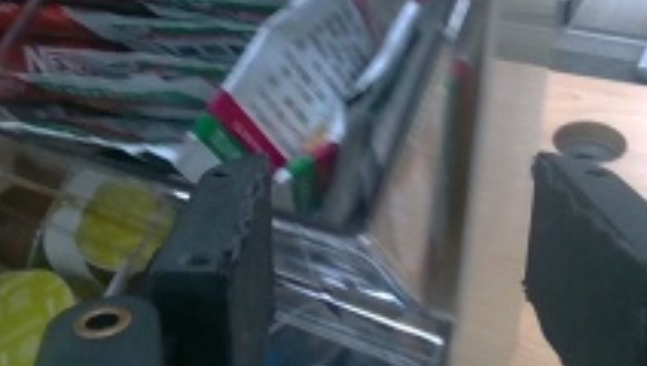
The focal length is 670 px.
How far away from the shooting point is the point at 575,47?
1.735 metres

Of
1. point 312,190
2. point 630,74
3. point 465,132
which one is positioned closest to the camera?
point 312,190

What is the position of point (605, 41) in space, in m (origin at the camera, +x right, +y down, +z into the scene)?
(0.759, -0.382, 1.743)

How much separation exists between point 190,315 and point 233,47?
15.0 centimetres

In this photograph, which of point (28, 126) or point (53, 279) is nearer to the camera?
point (28, 126)

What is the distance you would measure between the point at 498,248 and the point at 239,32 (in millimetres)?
117

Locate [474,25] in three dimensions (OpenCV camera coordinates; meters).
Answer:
(0.037, -0.039, 0.162)

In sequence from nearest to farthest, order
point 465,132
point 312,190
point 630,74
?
point 312,190
point 465,132
point 630,74

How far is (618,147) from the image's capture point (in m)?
0.454

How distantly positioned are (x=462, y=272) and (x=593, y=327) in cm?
12.1

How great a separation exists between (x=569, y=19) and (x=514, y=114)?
5.885 ft

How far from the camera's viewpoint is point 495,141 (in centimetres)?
19.1

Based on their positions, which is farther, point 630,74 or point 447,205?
point 630,74

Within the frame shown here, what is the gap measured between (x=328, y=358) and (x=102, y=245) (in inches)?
4.47

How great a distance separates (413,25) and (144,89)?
0.074 m

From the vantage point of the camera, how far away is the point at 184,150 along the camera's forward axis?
0.163 metres

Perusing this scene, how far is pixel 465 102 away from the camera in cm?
17.3

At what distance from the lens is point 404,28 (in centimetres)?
16.4

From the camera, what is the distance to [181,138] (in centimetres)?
18.5

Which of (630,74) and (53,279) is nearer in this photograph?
(53,279)

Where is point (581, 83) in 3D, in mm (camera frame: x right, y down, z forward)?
(205, -79, 517)

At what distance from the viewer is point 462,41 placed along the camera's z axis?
0.160 meters

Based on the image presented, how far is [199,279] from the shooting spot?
64mm
